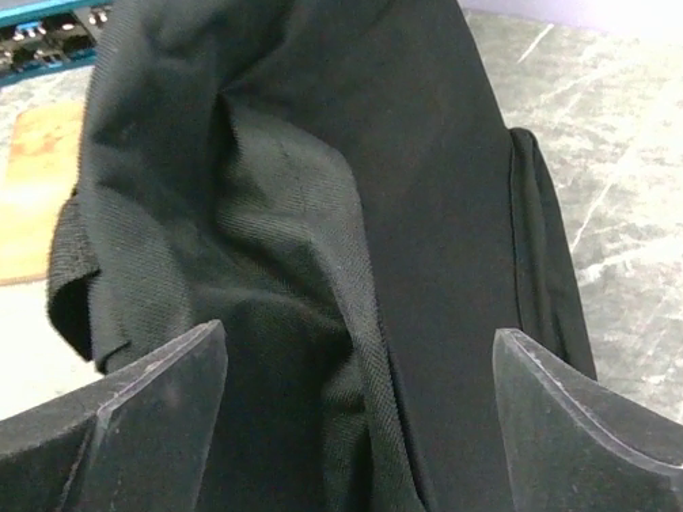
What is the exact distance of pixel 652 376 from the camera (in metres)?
0.462

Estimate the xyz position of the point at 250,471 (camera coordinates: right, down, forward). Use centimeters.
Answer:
(-2.5, 5.9, 16.3)

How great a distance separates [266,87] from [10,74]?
20.4 centimetres

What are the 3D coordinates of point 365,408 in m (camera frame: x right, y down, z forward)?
(0.008, 0.047, 0.180)

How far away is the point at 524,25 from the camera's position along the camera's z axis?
0.634m

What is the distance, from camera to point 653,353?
1.538 feet

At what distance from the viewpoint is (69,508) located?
7.7cm

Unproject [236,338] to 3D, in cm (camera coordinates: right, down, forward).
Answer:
(-2.9, 2.3, 16.6)

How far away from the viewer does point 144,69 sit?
174 mm

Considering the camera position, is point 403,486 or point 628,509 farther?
point 403,486

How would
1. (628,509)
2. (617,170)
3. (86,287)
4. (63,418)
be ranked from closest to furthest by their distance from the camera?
(628,509), (63,418), (86,287), (617,170)

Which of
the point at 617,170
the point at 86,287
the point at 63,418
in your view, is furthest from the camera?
the point at 617,170

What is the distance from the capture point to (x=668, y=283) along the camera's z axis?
48.8cm

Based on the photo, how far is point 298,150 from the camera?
0.630 ft

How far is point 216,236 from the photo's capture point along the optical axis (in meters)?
0.182

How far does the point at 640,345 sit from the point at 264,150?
1.341ft

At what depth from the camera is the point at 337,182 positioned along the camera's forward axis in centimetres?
18.7

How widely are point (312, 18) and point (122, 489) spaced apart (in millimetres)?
174

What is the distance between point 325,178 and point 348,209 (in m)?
0.013

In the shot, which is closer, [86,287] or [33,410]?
[33,410]

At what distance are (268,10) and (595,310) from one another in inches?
15.86

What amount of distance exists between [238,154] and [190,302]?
0.058 metres
